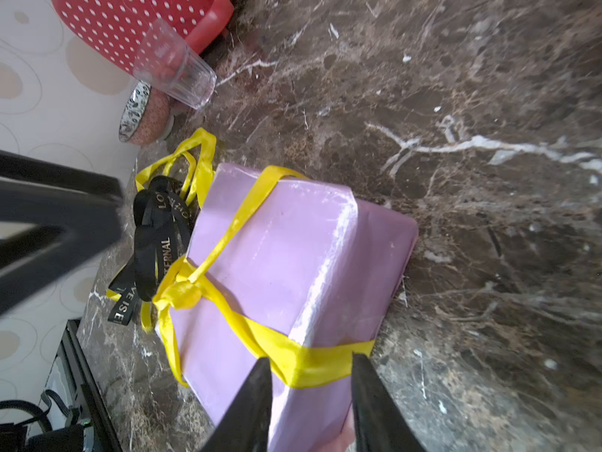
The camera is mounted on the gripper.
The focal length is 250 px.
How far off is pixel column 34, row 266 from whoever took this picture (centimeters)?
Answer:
8.8 cm.
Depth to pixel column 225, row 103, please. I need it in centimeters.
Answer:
37.7 cm.
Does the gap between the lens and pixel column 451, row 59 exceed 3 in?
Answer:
Yes.
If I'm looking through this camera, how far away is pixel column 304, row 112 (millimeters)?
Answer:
266 mm.
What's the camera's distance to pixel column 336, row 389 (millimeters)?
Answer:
141 mm.
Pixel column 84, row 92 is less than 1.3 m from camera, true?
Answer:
Yes.
